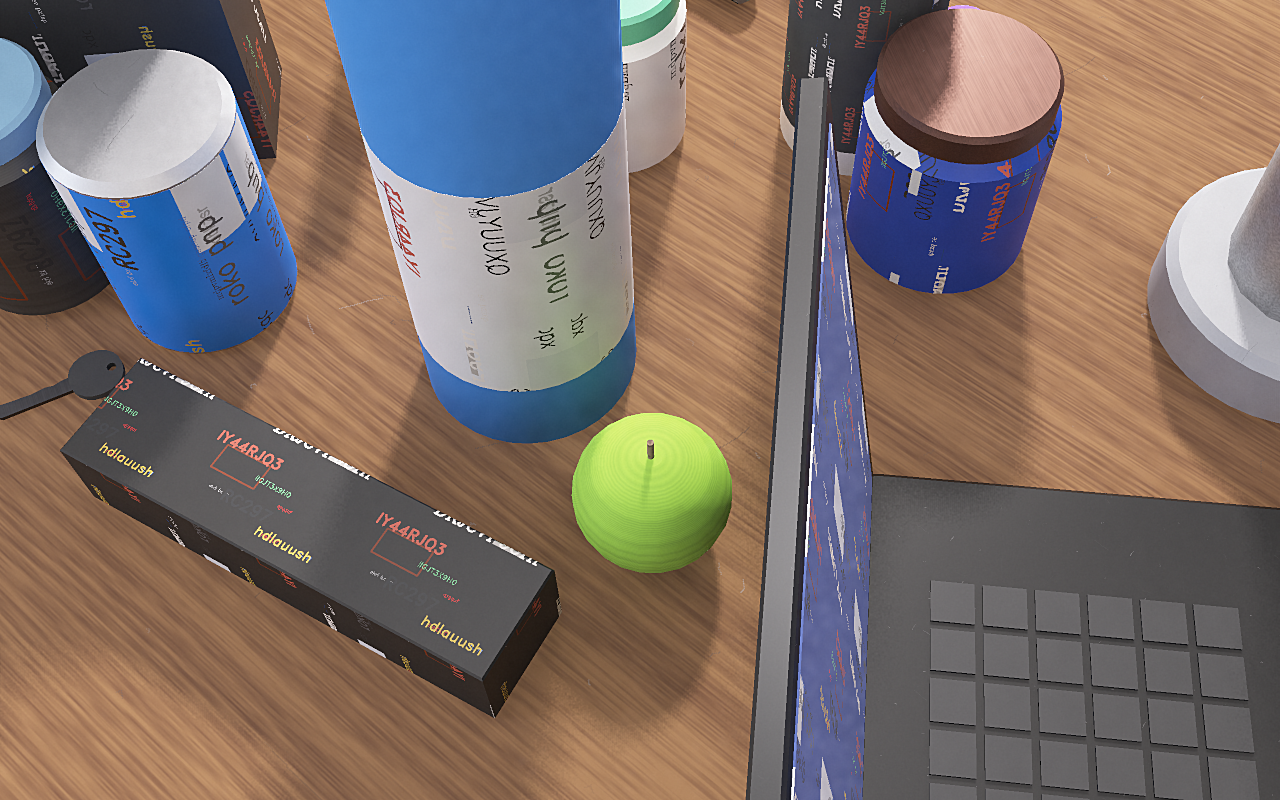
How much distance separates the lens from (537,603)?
0.510 metres

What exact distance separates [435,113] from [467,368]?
0.466 feet

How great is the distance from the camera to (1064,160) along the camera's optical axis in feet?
2.144

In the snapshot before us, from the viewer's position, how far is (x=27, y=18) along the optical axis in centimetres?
58.2

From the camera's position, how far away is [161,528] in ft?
1.828

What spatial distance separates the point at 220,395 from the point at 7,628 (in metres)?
0.122

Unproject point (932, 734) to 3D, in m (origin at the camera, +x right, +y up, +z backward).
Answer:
(0.102, -0.117, -0.503)

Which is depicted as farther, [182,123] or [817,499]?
[182,123]

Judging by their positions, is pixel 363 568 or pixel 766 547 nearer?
pixel 766 547

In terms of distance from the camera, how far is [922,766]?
49.8 centimetres

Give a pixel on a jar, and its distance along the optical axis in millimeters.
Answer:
[953,149], 538 millimeters

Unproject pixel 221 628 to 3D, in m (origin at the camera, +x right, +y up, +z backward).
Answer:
(-0.158, -0.086, -0.544)

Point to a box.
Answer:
[319,534]

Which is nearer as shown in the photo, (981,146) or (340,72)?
(981,146)

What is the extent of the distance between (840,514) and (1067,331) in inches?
9.56

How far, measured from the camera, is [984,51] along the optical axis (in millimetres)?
556

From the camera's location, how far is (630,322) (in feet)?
1.866

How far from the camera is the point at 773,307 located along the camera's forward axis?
61.5 centimetres

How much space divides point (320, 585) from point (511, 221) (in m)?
0.150
